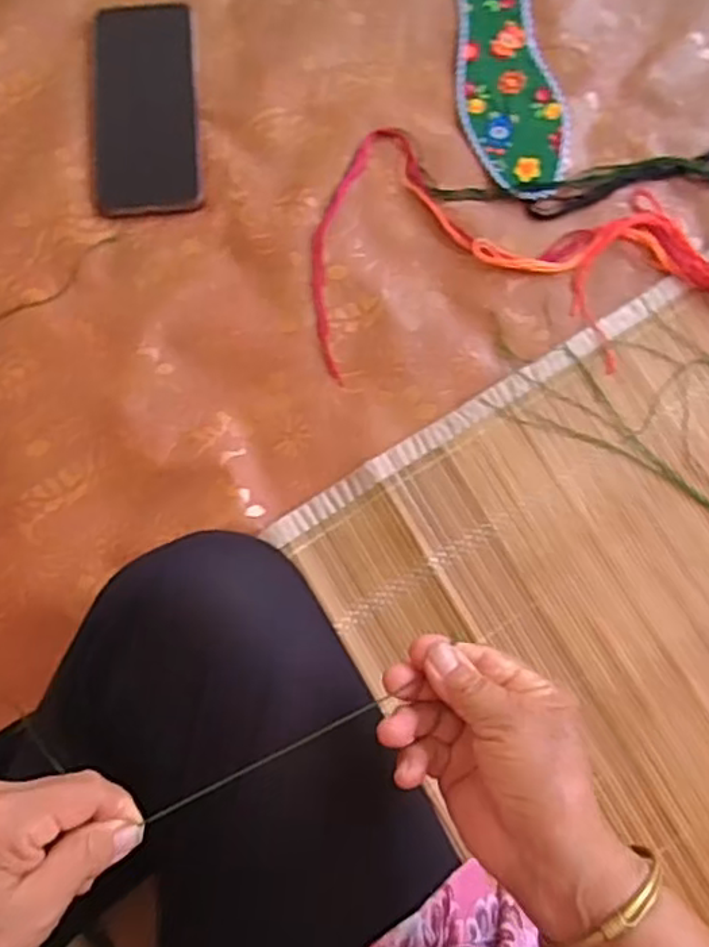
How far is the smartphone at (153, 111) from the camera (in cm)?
57.5
